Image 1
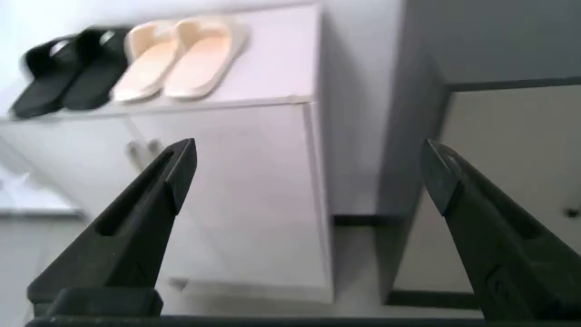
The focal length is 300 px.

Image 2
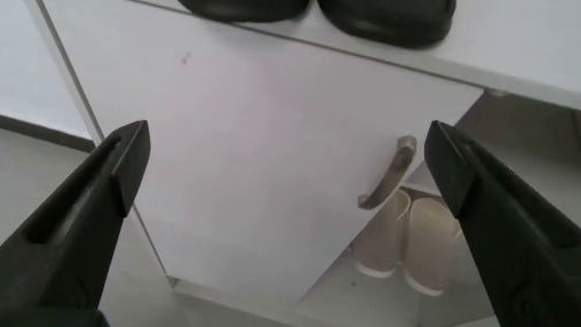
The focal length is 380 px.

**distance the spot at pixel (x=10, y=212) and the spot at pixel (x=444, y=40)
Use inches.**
36.4 in

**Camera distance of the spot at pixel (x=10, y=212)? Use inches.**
31.1 in

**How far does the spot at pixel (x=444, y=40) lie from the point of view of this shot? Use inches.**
9.2 in

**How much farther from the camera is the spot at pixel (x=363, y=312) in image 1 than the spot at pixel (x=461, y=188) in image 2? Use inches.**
28.0 in

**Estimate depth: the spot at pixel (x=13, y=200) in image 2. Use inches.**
31.5 in

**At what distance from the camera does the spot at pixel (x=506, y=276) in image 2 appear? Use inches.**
3.6 in

